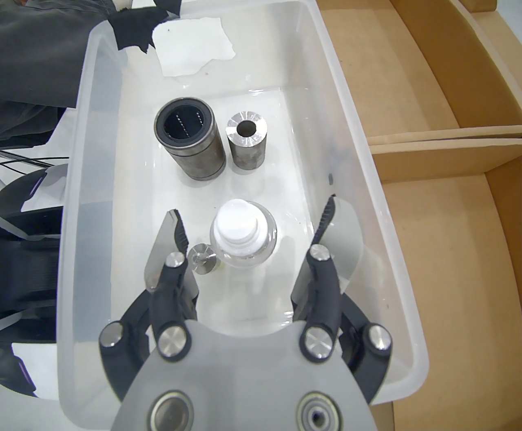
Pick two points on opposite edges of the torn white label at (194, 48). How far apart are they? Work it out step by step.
Physical span ≈ 4.6 cm
Opposite edges: (185, 19), (200, 68)
Span in the image = √((200 - 185)² + (68 - 19)²) = 51 px
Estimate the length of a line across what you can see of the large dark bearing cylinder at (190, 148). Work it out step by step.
Physical span ≈ 7.9 cm
Opposite edges: (176, 98), (200, 180)
Span in the image = √((200 - 176)² + (180 - 98)²) = 85 px
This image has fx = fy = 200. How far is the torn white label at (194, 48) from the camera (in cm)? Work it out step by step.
Distance = focal length · physical span / span in the image = 200 · 4.6 / 51 = 18.0 cm
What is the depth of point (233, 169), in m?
0.23
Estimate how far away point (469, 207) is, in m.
0.21
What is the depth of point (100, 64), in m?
0.16
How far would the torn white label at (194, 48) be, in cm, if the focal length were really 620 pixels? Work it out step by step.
Distance = focal length · physical span / span in the image = 620 · 4.6 / 51 = 55.9 cm
